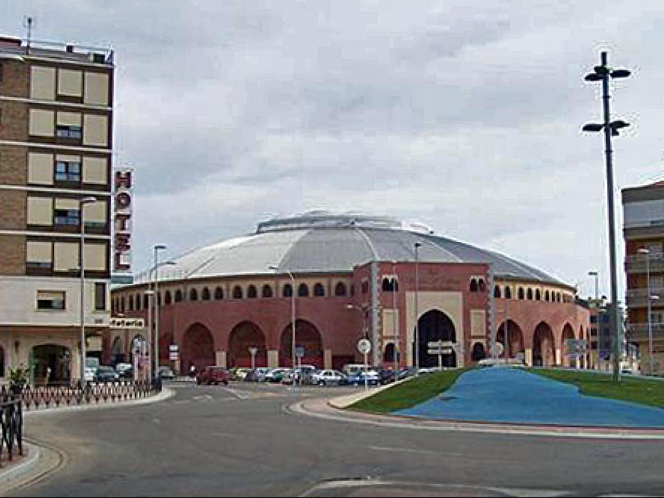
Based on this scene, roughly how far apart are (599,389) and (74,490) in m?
23.2

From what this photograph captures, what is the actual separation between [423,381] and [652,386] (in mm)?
9790

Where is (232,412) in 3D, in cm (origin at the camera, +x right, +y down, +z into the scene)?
(-371, 608, 4065)

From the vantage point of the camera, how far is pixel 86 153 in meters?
68.1

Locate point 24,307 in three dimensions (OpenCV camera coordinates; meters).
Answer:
(-18.55, 3.53, 65.74)

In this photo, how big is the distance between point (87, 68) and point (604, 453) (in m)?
52.8

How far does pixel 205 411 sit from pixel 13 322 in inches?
1082

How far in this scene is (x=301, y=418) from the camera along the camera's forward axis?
36.8 metres

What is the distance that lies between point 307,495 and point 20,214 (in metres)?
54.3

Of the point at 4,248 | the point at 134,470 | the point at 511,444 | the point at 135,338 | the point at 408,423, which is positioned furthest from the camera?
the point at 135,338

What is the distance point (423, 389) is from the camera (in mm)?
41666

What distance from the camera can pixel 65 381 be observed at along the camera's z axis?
68.8m

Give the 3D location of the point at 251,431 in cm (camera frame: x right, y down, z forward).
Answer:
(-221, 498, 2985)

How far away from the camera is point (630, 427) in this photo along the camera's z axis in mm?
29904

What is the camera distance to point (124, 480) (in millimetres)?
17667

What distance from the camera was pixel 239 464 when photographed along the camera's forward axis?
66.6 ft

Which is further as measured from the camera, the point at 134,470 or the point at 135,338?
the point at 135,338

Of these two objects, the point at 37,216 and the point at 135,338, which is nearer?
the point at 37,216

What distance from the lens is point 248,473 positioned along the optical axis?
18.4 metres

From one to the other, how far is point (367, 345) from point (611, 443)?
110 feet

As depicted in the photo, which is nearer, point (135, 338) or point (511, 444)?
point (511, 444)

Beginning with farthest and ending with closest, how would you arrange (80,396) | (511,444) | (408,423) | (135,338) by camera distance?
(135,338)
(80,396)
(408,423)
(511,444)

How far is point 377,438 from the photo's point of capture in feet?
88.8
